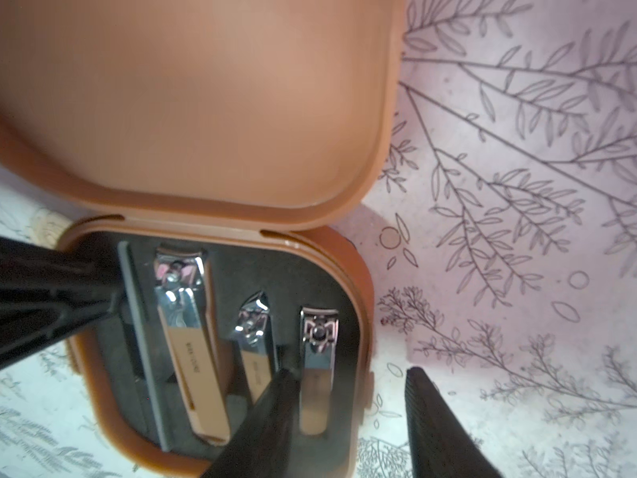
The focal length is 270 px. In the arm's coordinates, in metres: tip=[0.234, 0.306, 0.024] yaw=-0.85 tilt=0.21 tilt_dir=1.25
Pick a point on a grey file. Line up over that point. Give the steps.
Grey file: at (143, 351)
Where the gripper would land: (350, 384)
Gap right in the image ~ -0.078 m
Gap up in the image ~ 0.008 m
Image right, in the arm's axes = (cos(yaw), sin(yaw)) = (cos(-0.85), sin(-0.85)) = (0.660, -0.751)
Image up, in the arm's axes = (-sin(yaw), cos(yaw)) = (0.751, 0.660)
Move = gap right * image right + gap up * image up = -0.078 * (0.660, -0.751) + 0.008 * (0.751, 0.660) = (-0.045, 0.064) m
Target = tip + move = (0.234, 0.306) + (-0.045, 0.064) = (0.189, 0.370) m
Length of the move = sqrt((-0.045)**2 + 0.064**2) = 0.078 m
Lined up before moving (within 0.02 m)? 0.078 >= 0.02, so no
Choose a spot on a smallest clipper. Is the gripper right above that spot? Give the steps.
Smallest clipper: at (317, 360)
Where the gripper would land: (350, 384)
Gap right in the image ~ -0.011 m
Gap up in the image ~ 0.010 m
Image right, in the arm's axes = (cos(yaw), sin(yaw)) = (cos(-0.85), sin(-0.85)) = (0.660, -0.751)
Image up, in the arm's axes = (-sin(yaw), cos(yaw)) = (0.751, 0.660)
Move = gap right * image right + gap up * image up = -0.011 * (0.660, -0.751) + 0.010 * (0.751, 0.660) = (0.000, 0.015) m
Target = tip + move = (0.234, 0.306) + (0.000, 0.015) = (0.234, 0.321) m
Length of the move = sqrt(0.000**2 + 0.015**2) = 0.015 m
Lined up (within 0.02 m)? 0.015 < 0.02, so yes
